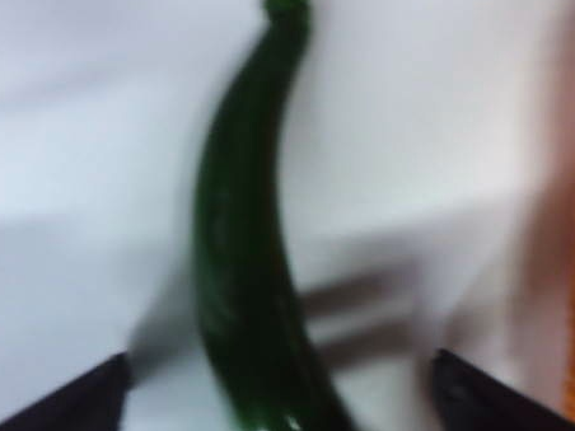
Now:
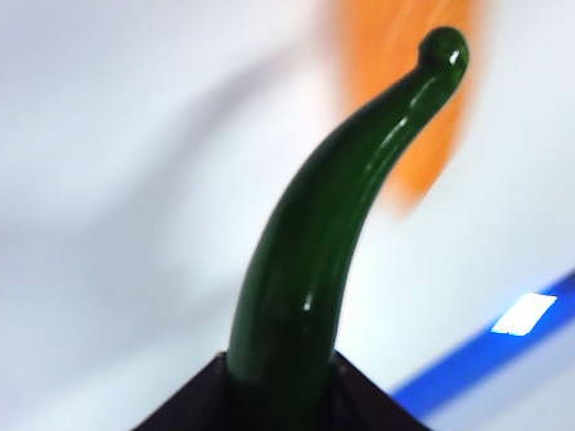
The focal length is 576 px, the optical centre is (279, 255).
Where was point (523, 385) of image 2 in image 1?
out of view
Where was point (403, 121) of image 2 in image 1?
moved
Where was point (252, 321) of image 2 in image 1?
moved
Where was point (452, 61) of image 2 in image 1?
moved
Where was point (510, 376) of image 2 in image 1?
out of view
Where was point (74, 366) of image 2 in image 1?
out of view
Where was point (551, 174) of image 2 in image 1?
out of view
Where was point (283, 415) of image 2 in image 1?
moved
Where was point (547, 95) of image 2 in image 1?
out of view
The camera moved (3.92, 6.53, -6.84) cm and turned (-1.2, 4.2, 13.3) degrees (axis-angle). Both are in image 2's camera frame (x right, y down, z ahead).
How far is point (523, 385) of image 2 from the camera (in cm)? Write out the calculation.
Same point in image 1: out of view, so can't triangulate
Estimated depth ≈ 26.8 cm
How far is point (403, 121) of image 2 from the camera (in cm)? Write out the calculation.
Same point in image 1: it moved, so can't triangulate
Estimated depth ≈ 11.8 cm
